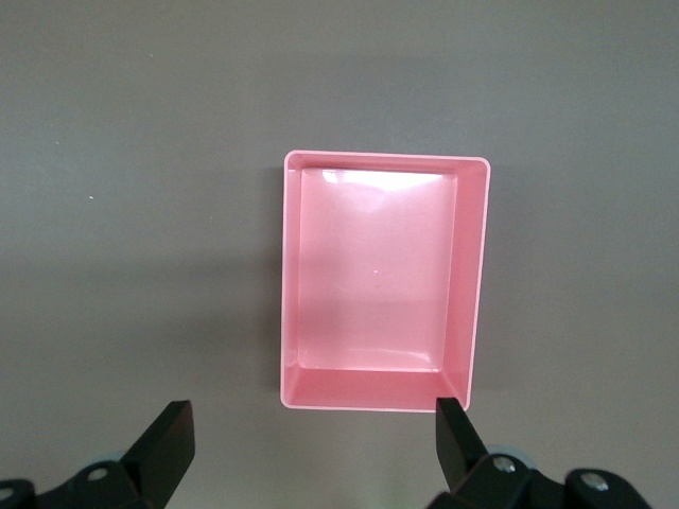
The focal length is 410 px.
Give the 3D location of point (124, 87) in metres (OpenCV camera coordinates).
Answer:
(-0.297, -0.231, 0.556)

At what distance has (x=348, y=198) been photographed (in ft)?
1.896

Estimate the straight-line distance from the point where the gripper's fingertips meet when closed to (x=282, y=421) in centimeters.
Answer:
51.0

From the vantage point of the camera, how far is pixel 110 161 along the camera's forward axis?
571 millimetres

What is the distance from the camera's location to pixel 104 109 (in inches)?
22.05

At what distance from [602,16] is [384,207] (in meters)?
0.381

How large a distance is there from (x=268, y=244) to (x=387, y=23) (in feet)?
1.112

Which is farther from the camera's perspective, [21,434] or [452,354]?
[21,434]

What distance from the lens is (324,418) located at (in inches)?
24.71

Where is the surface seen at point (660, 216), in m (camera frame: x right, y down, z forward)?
(0.454, -0.056, 0.580)

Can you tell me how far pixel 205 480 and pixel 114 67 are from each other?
0.627 meters

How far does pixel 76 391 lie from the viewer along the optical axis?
623 mm

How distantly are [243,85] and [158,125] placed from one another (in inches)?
5.14

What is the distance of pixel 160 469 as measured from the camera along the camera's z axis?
122 mm

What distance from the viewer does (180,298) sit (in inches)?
23.61

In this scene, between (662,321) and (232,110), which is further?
(662,321)

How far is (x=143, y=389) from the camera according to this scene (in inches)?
24.47

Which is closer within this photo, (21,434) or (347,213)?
(347,213)

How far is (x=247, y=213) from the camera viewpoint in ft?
1.907

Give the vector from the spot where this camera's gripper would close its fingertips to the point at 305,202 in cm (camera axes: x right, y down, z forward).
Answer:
(-4.1, -13.6, 41.5)

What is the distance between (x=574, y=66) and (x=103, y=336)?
2.533 ft

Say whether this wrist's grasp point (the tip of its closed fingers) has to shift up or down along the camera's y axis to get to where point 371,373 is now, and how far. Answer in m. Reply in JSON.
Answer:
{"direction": "down", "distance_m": 0.115}

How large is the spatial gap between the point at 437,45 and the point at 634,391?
59.0cm

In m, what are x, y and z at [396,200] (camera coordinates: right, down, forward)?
(0.076, -0.078, 0.578)

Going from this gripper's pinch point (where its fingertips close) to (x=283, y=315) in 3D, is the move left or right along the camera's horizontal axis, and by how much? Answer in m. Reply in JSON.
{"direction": "left", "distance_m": 0.060}
